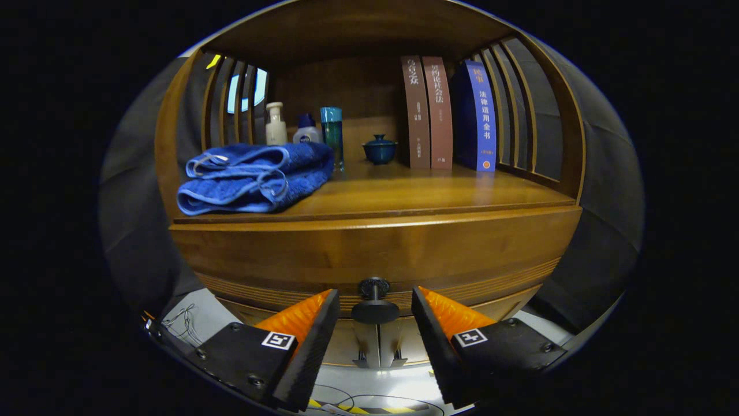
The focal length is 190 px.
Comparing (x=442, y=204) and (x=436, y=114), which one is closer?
(x=442, y=204)

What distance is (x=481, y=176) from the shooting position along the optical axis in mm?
249

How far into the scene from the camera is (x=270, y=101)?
35.8 centimetres

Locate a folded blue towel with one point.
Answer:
(254, 176)

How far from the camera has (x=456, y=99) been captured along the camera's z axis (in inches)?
11.74

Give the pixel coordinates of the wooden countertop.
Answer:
(415, 193)

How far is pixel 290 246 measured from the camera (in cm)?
13.3

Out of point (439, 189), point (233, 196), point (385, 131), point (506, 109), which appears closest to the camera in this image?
point (233, 196)

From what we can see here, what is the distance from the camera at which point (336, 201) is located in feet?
0.55

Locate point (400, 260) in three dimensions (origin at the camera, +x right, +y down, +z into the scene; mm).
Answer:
(21, 39, 139)

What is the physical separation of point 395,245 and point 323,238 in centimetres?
5.2

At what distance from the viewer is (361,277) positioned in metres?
0.14

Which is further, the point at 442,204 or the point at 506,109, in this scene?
the point at 506,109

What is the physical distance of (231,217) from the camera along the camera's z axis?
0.457 ft

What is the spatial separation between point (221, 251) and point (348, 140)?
0.40 metres

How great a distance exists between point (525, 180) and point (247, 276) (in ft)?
1.32

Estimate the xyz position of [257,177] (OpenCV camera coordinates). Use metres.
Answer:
(-0.106, -0.041, 0.146)

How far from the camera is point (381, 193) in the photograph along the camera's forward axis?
185mm

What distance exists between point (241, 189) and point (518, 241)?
0.26 m

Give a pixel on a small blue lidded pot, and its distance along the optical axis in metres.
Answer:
[379,150], 0.337 metres

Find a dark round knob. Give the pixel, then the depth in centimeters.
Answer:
(374, 310), 11.4 centimeters

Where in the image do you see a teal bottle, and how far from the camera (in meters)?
(332, 136), 0.311 meters

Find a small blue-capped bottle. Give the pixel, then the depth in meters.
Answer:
(306,132), 0.324 meters
